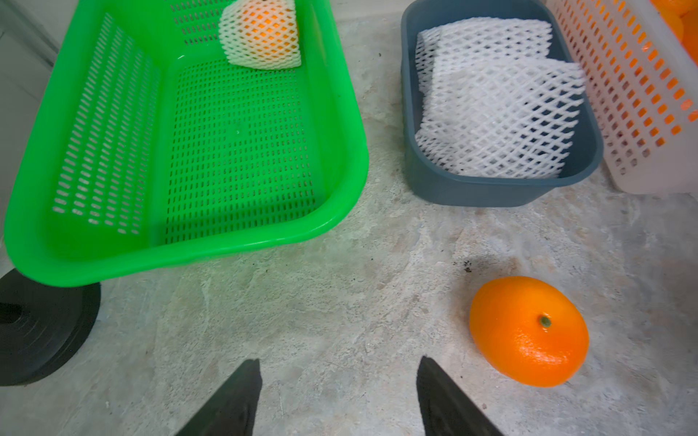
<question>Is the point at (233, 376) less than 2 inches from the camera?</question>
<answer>no</answer>
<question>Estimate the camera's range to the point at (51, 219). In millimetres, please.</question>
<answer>roughly 187 millimetres</answer>
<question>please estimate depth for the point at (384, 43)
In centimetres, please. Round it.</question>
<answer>roughly 36 centimetres</answer>
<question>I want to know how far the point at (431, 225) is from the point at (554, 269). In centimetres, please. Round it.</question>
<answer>roughly 12 centimetres</answer>
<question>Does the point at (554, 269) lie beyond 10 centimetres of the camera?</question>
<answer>yes</answer>
